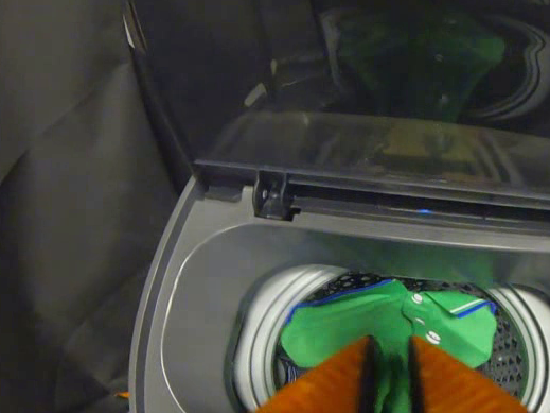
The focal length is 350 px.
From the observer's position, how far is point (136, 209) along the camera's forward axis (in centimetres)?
66.4

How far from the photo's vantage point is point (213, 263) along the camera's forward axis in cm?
26.2

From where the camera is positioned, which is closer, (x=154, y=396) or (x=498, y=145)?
(x=498, y=145)

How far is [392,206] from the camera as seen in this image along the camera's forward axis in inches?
9.10

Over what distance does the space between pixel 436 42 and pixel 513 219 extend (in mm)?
154

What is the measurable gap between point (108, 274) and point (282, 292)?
507 millimetres

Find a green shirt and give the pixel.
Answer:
(391,327)

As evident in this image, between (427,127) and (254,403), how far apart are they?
26.7 centimetres

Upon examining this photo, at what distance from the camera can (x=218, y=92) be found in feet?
0.675

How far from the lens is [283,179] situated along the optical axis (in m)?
0.244

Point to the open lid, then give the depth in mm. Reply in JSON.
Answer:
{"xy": [455, 35], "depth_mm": 125}

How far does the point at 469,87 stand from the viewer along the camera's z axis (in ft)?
0.475

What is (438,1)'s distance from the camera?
0.373 ft

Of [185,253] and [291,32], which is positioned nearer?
[291,32]

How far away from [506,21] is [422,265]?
0.194m

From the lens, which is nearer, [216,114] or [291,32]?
[291,32]

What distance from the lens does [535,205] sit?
0.597 feet

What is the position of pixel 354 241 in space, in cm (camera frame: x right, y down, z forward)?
(5.4, 2.8, 23.4)

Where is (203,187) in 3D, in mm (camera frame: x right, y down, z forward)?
(-60, -17, 284)

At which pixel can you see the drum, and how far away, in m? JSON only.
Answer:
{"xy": [264, 332], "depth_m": 0.274}
